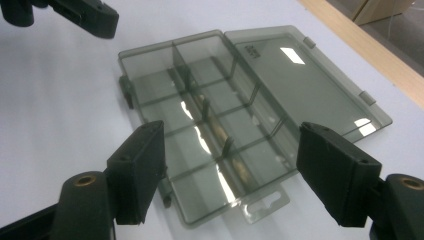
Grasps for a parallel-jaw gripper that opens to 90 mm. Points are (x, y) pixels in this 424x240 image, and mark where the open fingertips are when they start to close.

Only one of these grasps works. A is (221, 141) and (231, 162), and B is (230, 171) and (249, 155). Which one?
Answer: A

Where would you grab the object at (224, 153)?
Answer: [[220, 138], [238, 160]]

